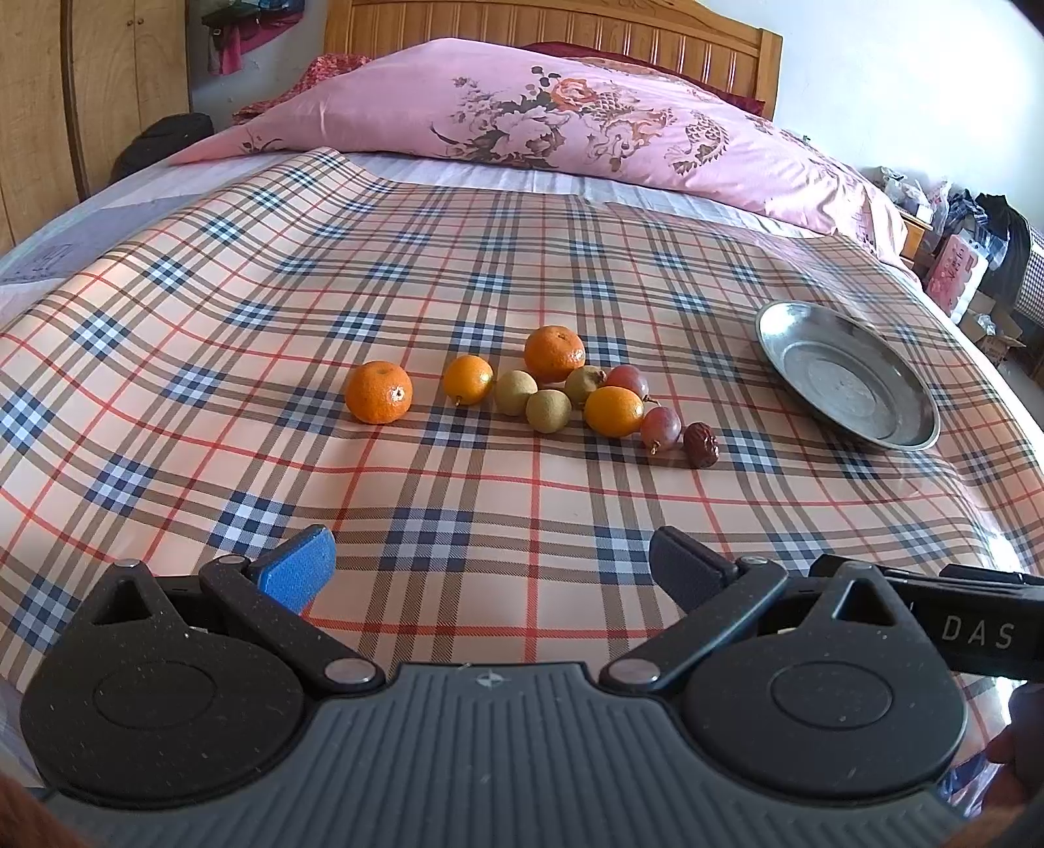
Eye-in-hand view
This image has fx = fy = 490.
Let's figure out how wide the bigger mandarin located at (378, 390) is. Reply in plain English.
The real width of the bigger mandarin located at (378, 390) is roughly 0.043 metres.

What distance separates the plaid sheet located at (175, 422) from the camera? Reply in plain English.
In this image, the depth of the plaid sheet located at (175, 422) is roughly 0.274 metres.

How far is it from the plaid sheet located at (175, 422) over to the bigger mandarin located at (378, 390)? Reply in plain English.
A straight line from the plaid sheet located at (175, 422) to the bigger mandarin located at (378, 390) would be 0.145 metres long.

